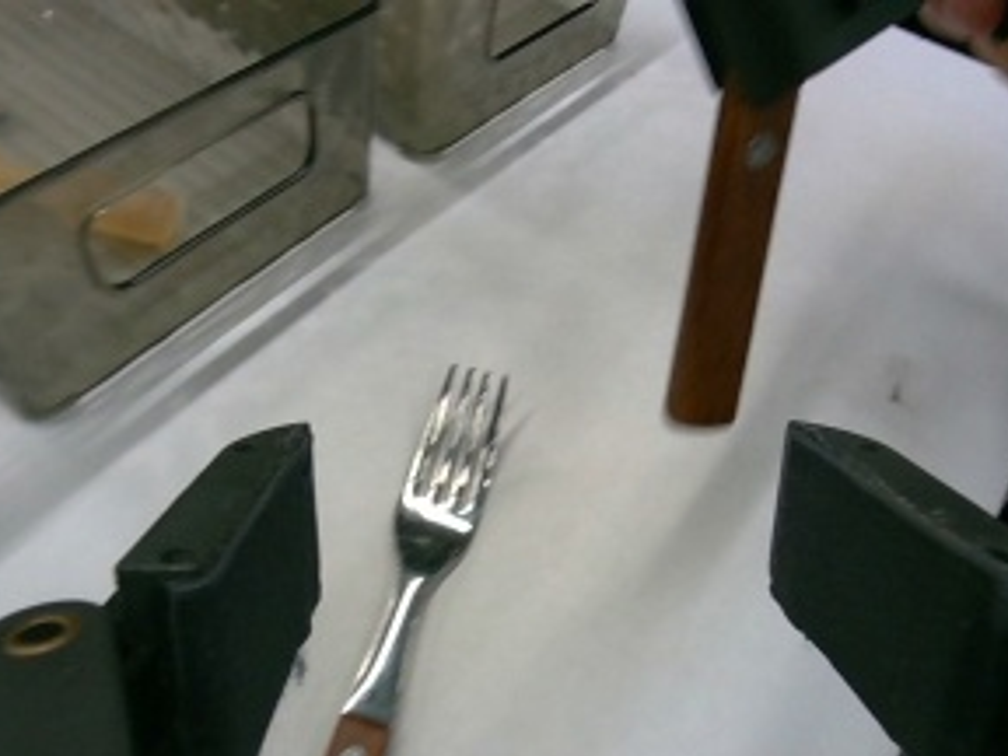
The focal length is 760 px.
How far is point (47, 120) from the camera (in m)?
0.294
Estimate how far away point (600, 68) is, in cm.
36.8
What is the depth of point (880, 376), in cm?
28.0
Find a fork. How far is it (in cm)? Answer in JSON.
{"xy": [453, 463], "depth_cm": 23.6}
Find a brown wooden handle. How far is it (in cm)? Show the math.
Location: (747, 166)
Endpoints: (693, 248), (765, 262)
Apparent size = sqrt((765 - 693)^2 + (262 - 248)^2) = 73 px
Physical size: about 1.5 cm
Depth = focal length * physical size / apparent size = 760 * 1.5 / 73 = 15.6 cm
